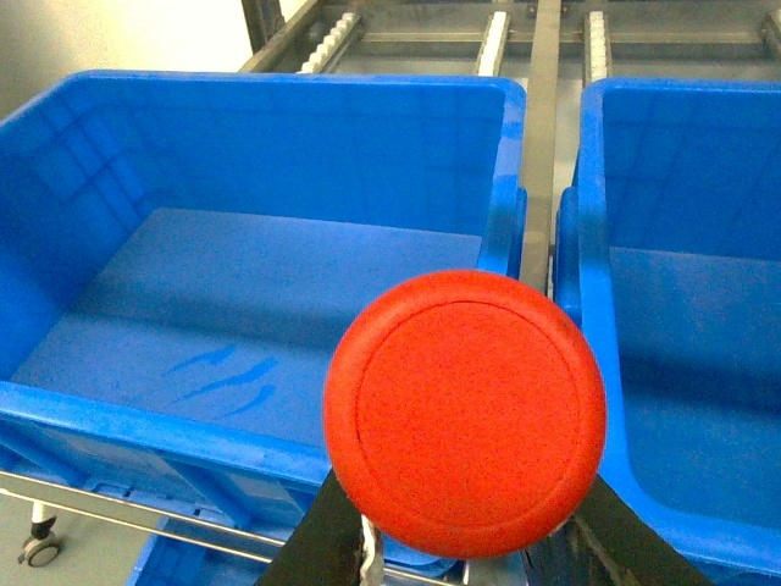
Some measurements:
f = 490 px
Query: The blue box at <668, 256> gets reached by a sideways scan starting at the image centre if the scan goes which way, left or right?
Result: right
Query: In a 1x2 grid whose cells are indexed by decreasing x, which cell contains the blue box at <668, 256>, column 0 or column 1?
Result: column 0
